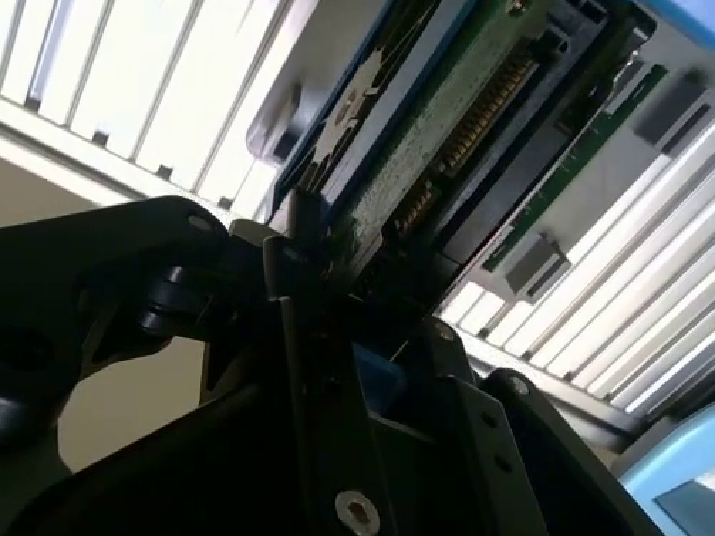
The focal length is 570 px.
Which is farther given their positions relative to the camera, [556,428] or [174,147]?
[174,147]

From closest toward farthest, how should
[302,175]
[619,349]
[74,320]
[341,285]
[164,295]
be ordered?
1. [74,320]
2. [164,295]
3. [341,285]
4. [302,175]
5. [619,349]

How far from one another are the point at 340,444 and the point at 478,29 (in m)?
0.089

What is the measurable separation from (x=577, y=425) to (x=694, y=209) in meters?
0.190

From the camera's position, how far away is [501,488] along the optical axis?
0.266ft

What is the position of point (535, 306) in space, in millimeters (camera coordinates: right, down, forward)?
(119, 26, 387)

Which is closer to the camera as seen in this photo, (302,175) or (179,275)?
(179,275)

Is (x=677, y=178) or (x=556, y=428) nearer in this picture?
(x=556, y=428)

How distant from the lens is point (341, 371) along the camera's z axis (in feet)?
0.295

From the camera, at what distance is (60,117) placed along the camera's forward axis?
0.311m

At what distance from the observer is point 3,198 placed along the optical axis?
0.334m

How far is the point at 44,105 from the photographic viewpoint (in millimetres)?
307

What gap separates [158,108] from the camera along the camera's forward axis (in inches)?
12.20

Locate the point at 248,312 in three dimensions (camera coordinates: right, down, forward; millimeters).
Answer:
(-22, 9, 113)

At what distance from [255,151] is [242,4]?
0.076 m

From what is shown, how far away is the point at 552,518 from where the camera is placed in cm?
9.7

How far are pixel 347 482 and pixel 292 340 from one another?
0.088ft

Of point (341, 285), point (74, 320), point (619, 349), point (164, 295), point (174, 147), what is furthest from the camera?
point (619, 349)

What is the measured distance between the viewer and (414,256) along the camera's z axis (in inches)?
4.74

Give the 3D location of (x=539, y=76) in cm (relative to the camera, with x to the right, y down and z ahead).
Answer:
(3.3, -3.5, 10.6)

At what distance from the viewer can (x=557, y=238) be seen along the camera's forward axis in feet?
1.148

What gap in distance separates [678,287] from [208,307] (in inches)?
14.19

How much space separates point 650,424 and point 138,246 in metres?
0.459
